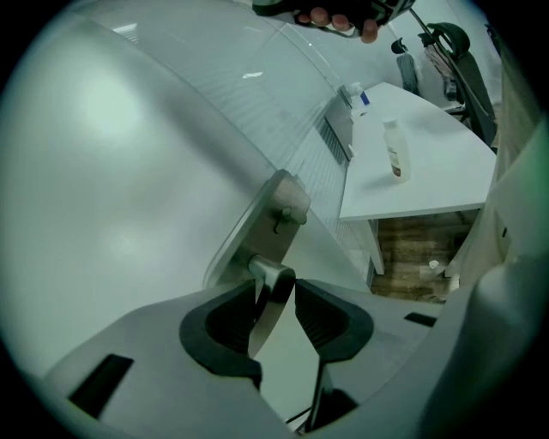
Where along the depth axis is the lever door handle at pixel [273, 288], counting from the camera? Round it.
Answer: ~9 cm
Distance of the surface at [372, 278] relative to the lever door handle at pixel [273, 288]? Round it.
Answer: ~106 cm
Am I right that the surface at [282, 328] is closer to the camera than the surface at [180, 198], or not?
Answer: no
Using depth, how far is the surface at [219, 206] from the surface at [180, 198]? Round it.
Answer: ~6 cm
